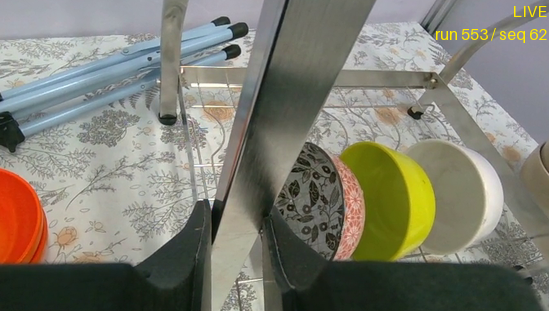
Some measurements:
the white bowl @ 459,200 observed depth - 0.32 m
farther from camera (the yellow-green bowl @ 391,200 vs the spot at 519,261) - the spot at 519,261
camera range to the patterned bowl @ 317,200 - 0.27 m
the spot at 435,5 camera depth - 0.77 m
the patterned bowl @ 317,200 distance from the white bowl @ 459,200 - 0.14 m
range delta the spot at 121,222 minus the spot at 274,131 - 0.25 m
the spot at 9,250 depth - 0.25 m
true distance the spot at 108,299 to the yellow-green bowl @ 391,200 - 0.27 m
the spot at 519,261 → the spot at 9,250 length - 0.54 m
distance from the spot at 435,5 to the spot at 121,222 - 0.76 m
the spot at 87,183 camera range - 0.36 m
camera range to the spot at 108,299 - 0.04 m
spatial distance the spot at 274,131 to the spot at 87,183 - 0.33 m
